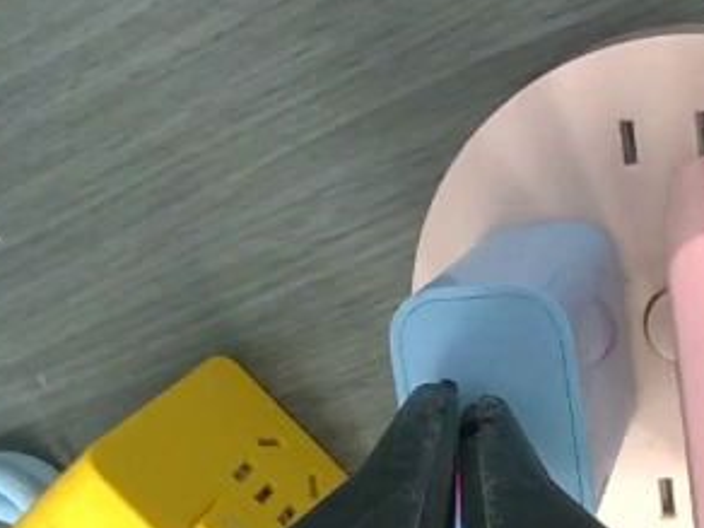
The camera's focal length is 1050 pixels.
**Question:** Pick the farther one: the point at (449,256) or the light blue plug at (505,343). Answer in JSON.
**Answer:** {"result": "point at (449,256)"}

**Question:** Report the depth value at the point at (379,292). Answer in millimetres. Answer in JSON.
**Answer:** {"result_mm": 225}

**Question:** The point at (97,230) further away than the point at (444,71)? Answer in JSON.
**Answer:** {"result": true}

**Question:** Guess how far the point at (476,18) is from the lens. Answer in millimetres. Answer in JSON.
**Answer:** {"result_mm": 203}

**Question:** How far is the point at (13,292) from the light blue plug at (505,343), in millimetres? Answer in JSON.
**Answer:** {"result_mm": 152}

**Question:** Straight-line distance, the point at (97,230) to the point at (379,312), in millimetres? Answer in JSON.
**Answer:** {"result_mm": 67}

